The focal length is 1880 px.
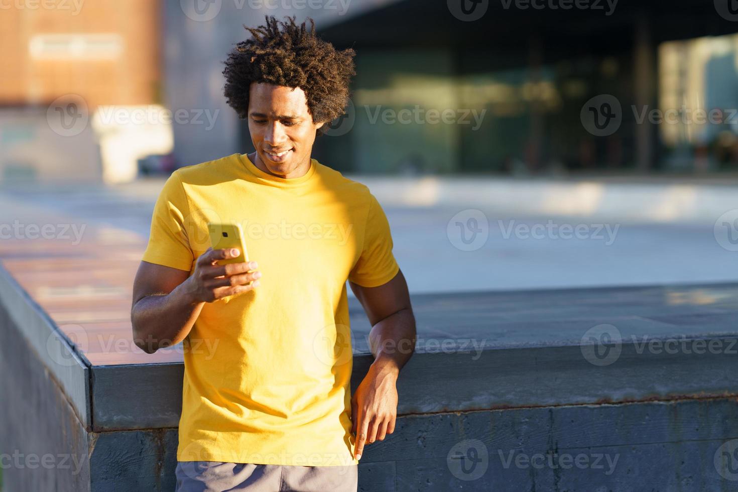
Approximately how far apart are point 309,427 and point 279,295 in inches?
15.7

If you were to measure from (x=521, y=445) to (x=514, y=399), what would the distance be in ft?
0.77

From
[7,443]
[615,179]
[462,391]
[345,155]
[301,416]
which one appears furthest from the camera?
[345,155]

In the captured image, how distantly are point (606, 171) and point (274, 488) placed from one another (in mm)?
45800

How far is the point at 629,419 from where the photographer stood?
7.57 metres

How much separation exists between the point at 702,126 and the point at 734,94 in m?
2.17

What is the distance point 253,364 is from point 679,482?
293 cm

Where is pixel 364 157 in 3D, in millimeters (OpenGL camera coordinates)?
(-160, 3319, -70500)

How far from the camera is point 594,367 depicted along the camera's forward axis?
741 centimetres

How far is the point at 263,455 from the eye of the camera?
17.2 feet

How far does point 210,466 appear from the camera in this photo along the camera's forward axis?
527cm

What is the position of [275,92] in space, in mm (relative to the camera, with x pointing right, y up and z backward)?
(-266, 440, -5383)

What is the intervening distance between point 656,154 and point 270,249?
42.7 meters

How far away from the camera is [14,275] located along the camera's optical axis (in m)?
13.6

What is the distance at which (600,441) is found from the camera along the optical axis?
24.8ft

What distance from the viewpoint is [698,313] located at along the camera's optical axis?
30.5 ft

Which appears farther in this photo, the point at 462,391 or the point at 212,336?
the point at 462,391

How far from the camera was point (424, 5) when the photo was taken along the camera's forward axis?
4866 centimetres

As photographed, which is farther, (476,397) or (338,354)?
(476,397)

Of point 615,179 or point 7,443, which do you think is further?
point 615,179

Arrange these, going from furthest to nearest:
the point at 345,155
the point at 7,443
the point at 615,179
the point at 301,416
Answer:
the point at 345,155, the point at 615,179, the point at 7,443, the point at 301,416

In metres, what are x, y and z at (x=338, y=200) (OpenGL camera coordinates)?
(-0.09, 0.14, -5.61)

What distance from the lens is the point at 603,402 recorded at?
7.49 metres
